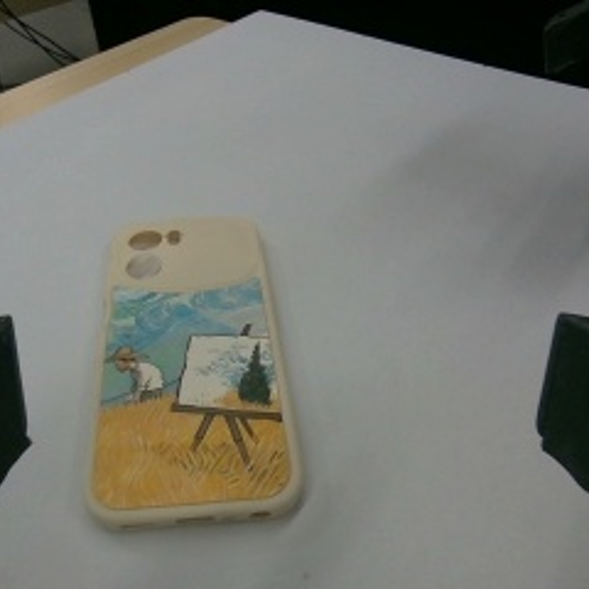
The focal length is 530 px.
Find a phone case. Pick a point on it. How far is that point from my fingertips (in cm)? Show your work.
Where the fingertips would meet: at (286, 325), depth ≈ 11.2 cm
Phone case: at (197, 450), depth ≈ 19.4 cm
Forward = object depth - fingertip depth = 19.4 - 11.2 = 8.2 cm
Right of the fingertips ≈ -2.5 cm
Down from the fingertips ≈ 5.1 cm
Distance = sqrt(forward^2 + right^2 + down^2) = sqrt(8.2^2 + (-2.5)^2 + 5.1^2) = 10.0 cm
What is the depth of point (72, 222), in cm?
31.6
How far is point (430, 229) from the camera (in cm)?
31.0
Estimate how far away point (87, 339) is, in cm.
24.8
